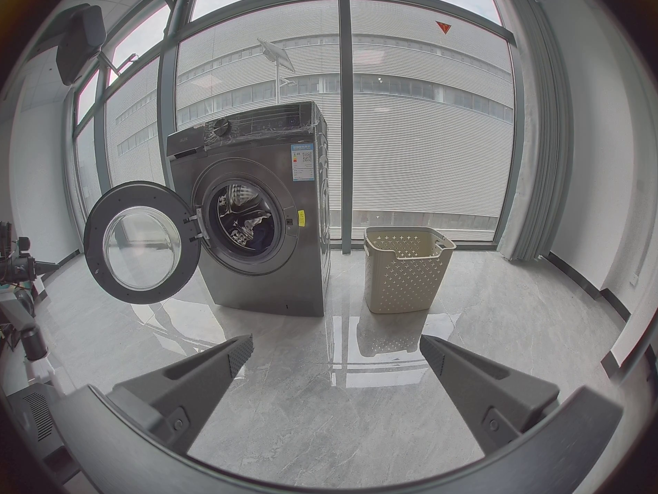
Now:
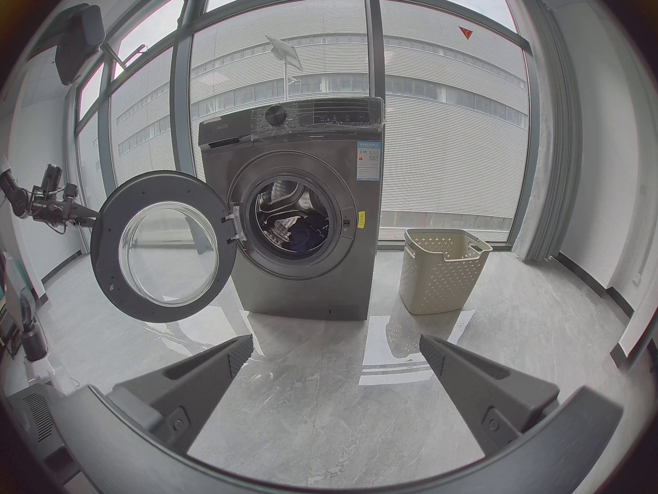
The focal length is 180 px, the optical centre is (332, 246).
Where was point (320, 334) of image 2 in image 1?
[278, 328]
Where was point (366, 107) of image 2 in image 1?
[297, 111]
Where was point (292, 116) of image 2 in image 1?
[235, 127]
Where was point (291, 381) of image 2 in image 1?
[244, 369]
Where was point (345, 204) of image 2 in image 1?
[286, 204]
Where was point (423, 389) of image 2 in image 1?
[370, 391]
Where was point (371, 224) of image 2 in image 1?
[311, 222]
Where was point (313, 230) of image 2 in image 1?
[266, 229]
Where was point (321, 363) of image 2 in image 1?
[273, 354]
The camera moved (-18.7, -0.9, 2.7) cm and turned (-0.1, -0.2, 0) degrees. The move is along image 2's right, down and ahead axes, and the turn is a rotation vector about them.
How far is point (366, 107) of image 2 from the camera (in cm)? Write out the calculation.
In image 1: (297, 111)
Lens distortion: too large to triangulate
Estimated depth ≈ 40.4 cm
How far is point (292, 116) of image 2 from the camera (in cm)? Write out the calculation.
In image 1: (235, 127)
Lens distortion: too large to triangulate
Estimated depth ≈ 42.2 cm
